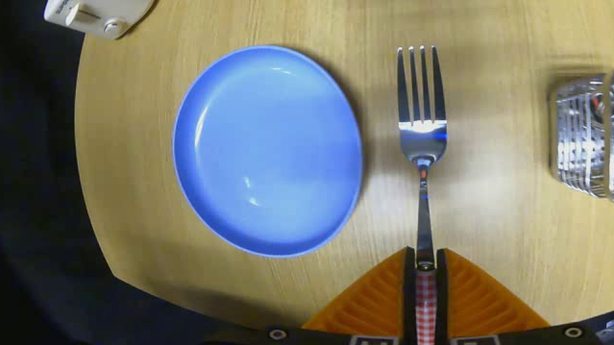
From the camera's viewpoint, the farther of the blue plate at x=267, y=148 and the table at x=476, y=19 is the blue plate.
In the depth comparison of the point at x=211, y=208 and the point at x=276, y=83, the closer one is the point at x=276, y=83.
Looking at the fork at x=422, y=139 and the point at x=387, y=135, what sits nearer the lens is the fork at x=422, y=139.
Between the point at x=233, y=201 and the point at x=372, y=5, the one more in the foreground is the point at x=372, y=5.
The camera's distance to the point at x=198, y=131 comes out to 32.4 cm.
